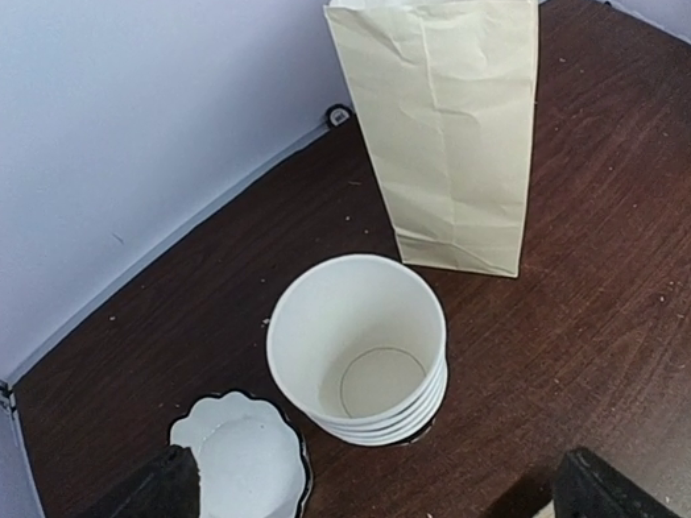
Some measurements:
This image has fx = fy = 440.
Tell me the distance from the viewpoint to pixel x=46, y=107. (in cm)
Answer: Somewhere near 36.3 centimetres.
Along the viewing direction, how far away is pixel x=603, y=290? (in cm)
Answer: Looks like 35.8 centimetres.
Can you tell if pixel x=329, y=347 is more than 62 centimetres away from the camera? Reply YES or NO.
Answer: NO.
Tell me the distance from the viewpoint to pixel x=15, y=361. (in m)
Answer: It's 0.503 metres away.
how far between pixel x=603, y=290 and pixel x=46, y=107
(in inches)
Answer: Close to 22.4 inches.
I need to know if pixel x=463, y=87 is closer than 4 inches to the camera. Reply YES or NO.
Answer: NO.
